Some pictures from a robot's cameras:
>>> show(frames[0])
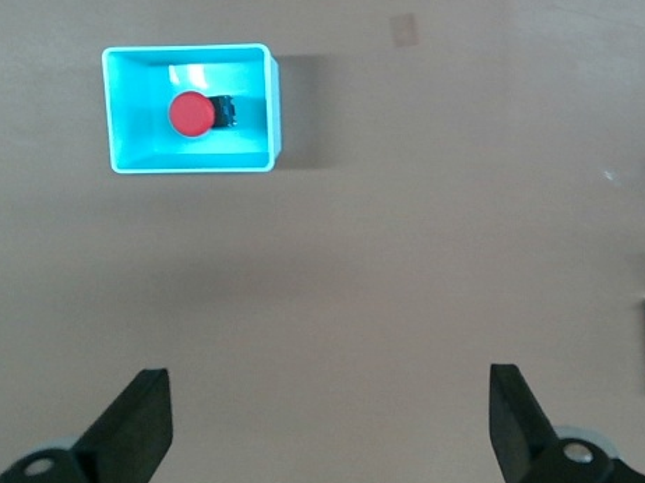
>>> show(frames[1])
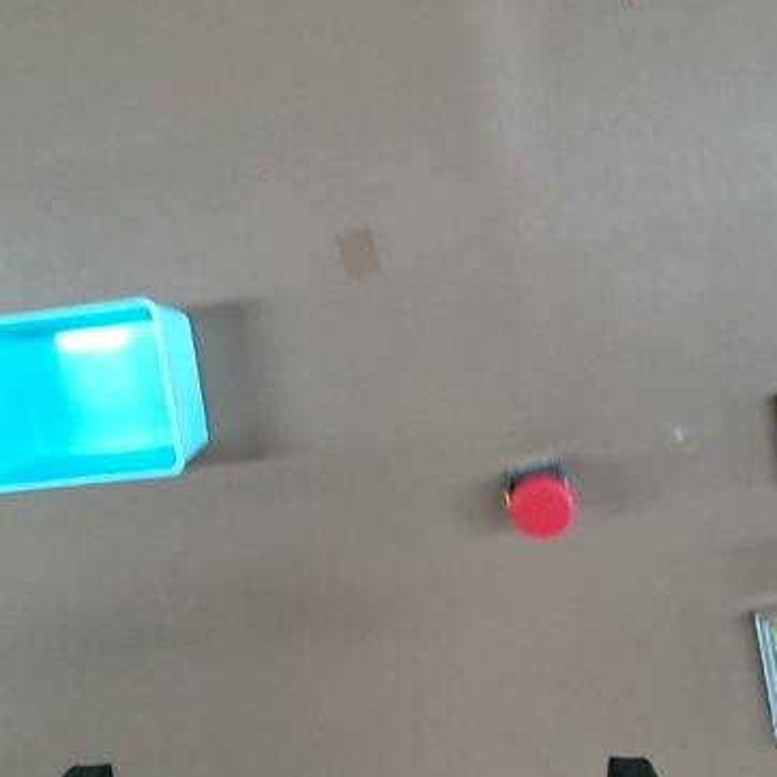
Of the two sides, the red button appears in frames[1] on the right.
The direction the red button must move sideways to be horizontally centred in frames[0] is right.
